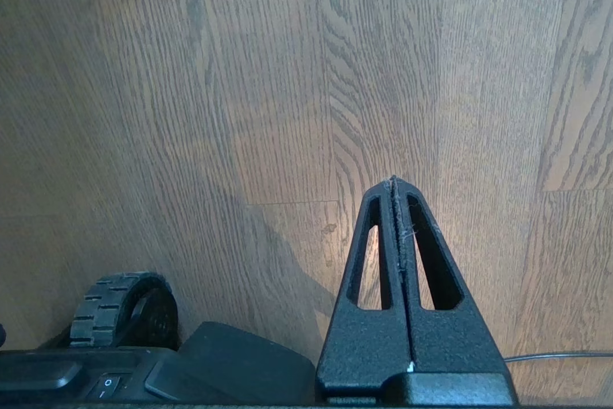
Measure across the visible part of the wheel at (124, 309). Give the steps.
True span ≈ 12.1 cm
Endpoints: (77, 309), (176, 309)
Span in pixels = 176 − 77 = 99 px
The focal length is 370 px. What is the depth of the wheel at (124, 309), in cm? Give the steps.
Depth = focal length × true span ÷ span in pixels = 370 × 12.1 ÷ 99 = 45.2 cm
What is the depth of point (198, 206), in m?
0.488
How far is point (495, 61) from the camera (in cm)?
40.2
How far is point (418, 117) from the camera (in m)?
0.430
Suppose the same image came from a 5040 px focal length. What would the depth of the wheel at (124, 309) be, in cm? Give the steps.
Depth = focal length × true span ÷ span in pixels = 5040 × 12.1 ÷ 99 = 616.0 cm
